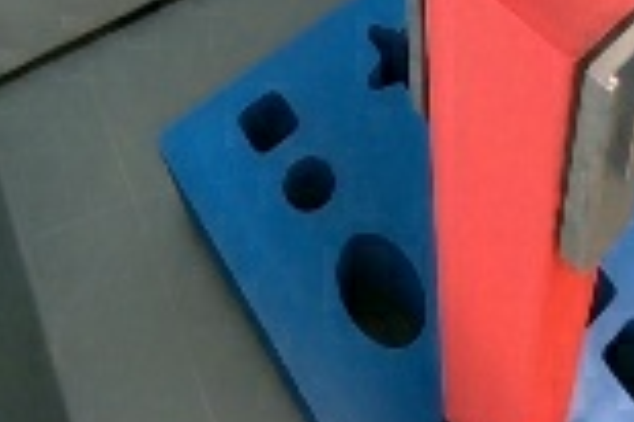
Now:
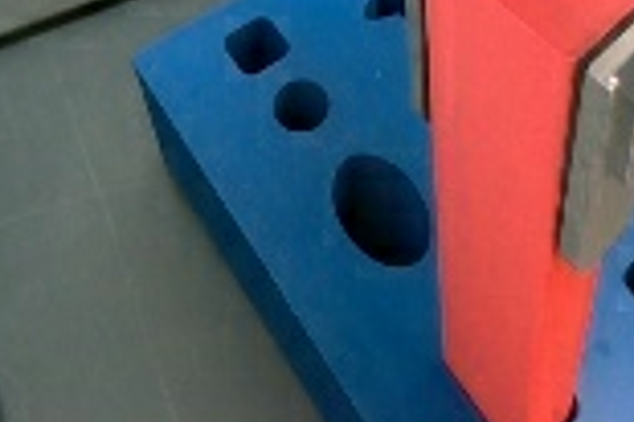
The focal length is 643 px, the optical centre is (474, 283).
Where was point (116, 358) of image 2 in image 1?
[156, 351]
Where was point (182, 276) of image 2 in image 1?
[209, 276]
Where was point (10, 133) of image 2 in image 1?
[56, 146]
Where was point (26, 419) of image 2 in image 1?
[84, 406]
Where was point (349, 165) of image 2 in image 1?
moved
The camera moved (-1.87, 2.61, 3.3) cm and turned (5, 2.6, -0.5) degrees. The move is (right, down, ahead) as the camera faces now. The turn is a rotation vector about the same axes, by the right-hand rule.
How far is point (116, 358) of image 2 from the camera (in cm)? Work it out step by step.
In image 1: (156, 351)
Lens distortion: small, but non-square pixels can throw off triangulation
Depth: about 25.9 cm
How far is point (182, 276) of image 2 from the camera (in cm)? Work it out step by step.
In image 1: (209, 276)
Lens distortion: small
Without the rotation = (209, 276) rotated by (-5, -2.6, 0.5) degrees = (173, 330)
Disparity in y = 330 - 276 = 54 px
Pixels from centre = 330 - 283 = 47 px
Depth = (focal length * move down - pixels from centre * move ahead) / disparity = (643 * 2.61 - 47 * 3.3) / 54 = (1678.23 - 155.1) / 54 = 1523.13 / 54 = 28.2 cm
